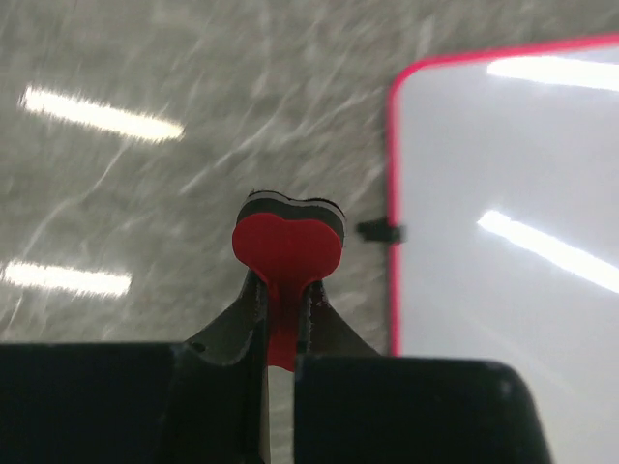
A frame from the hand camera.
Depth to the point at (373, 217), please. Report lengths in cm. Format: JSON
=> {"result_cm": 31.2}
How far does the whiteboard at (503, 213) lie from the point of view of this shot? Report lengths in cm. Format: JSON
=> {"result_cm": 26.5}
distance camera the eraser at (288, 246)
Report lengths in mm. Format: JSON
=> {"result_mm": 127}
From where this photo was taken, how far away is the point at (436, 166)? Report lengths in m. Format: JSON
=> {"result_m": 0.270}
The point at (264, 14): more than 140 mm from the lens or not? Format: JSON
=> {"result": true}
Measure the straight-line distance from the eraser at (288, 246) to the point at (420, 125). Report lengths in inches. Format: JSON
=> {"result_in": 7.1}
